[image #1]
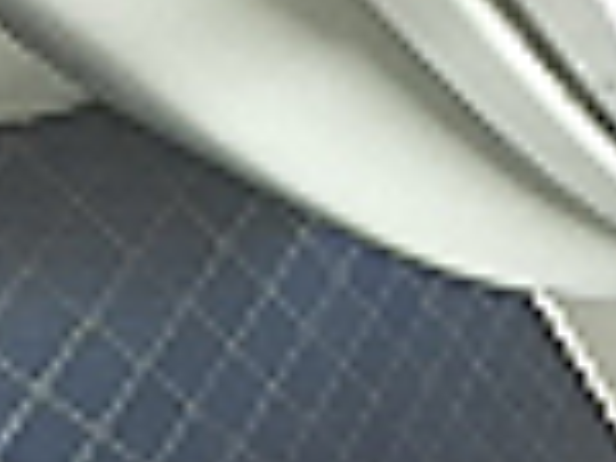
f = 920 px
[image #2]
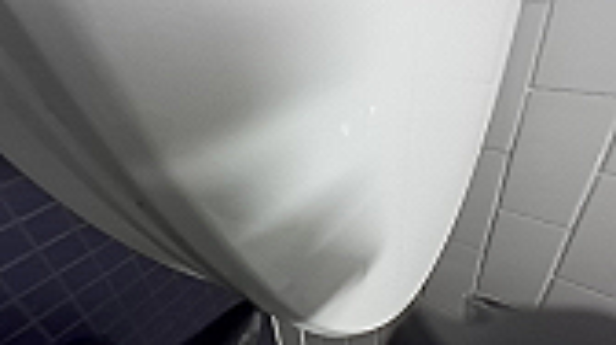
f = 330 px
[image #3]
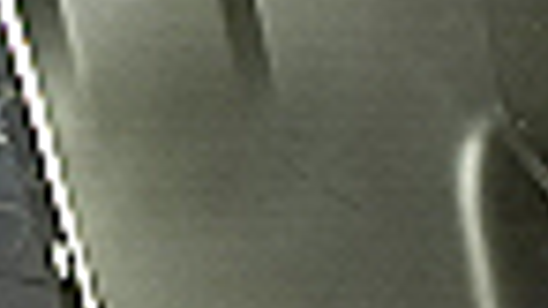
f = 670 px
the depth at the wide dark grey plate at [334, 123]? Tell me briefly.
I'd estimate 33.7 cm.
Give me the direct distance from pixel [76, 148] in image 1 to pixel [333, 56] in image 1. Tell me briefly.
Best guess: 44.7 cm.
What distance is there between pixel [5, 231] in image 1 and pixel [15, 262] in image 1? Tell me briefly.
roughly 1.9 cm
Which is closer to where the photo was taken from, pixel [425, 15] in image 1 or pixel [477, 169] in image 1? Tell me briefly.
Pixel [425, 15] in image 1, I think.
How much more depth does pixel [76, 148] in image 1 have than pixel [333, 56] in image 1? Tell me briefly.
Around 42.3 cm deeper.
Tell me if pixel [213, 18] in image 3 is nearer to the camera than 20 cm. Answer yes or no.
No
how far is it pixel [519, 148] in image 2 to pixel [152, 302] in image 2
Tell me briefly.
Approximately 66.0 cm.
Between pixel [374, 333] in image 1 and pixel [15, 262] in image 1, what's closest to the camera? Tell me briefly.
Pixel [15, 262] in image 1 is closer.
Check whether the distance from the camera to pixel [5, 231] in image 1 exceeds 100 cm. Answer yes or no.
No
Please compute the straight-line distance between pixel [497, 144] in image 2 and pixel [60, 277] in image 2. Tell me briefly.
Roughly 63.4 cm.
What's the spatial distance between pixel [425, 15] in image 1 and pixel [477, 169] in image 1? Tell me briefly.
roughly 5.2 cm
